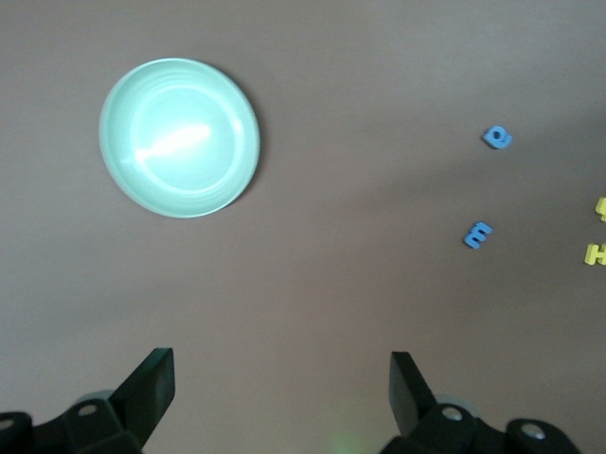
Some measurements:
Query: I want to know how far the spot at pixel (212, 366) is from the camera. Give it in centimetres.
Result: 58.7 centimetres
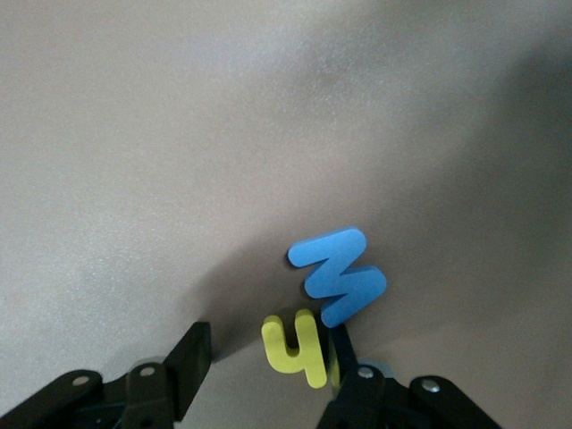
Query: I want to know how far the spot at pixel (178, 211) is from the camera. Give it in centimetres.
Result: 14.4 centimetres
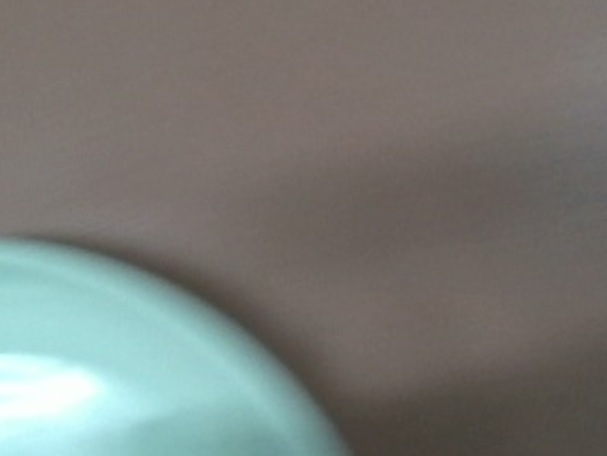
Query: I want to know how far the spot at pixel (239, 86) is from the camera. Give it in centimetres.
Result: 22.2 centimetres
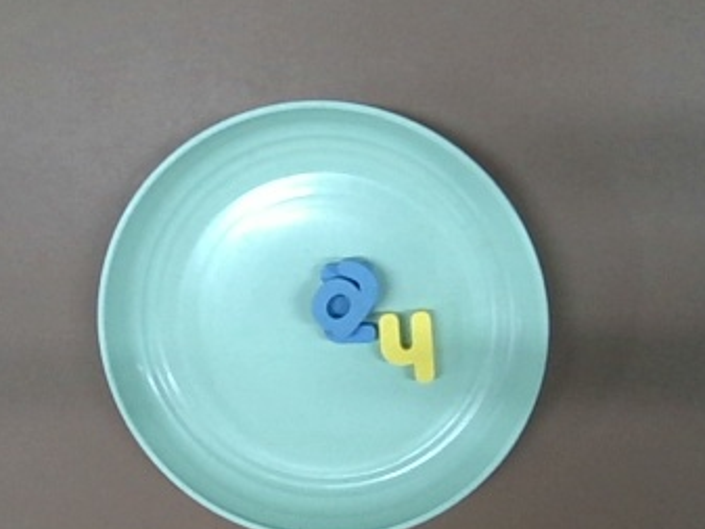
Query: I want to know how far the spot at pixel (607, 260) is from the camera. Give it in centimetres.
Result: 36.7 centimetres
